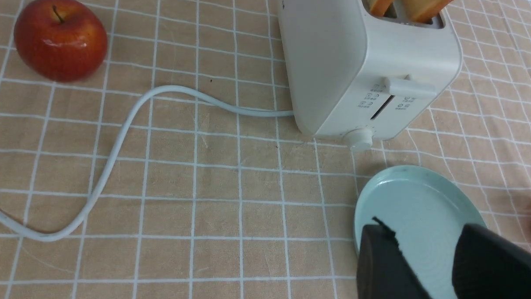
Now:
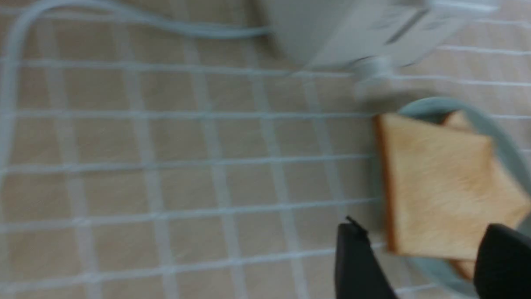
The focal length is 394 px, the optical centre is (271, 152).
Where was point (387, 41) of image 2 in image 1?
[370, 118]
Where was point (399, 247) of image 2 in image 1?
hidden
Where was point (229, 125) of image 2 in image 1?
[260, 176]
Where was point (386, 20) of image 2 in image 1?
[363, 103]
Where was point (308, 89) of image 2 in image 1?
[319, 156]
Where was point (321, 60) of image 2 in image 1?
[324, 131]
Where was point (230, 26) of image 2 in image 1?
[264, 111]
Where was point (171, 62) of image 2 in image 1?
[223, 133]
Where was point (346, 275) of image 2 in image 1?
on the gripper
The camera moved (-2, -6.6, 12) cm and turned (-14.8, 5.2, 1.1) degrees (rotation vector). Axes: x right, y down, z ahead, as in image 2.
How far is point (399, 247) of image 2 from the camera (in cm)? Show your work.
Match in image 1: hidden, so can't triangulate
Depth ≈ 32.0 cm
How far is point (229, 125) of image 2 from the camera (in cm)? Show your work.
Match in image 1: (260, 176)
Lens distortion: small
Corrected for the turn = (260, 176) rotated by (14.8, -5.2, -1.1) degrees = (223, 73)
Disparity in y = 73 - 125 = -52 px
Pixels from centre = 73 - 152 = -79 px
Depth = (focal length × move down - pixels from centre × move ahead) / disparity = (394 × (-6.6) - (-79) × 12) / (-52) = (-2600.4 - (-948)) / (-52) = -1652.4 / (-52) = 31.8 cm
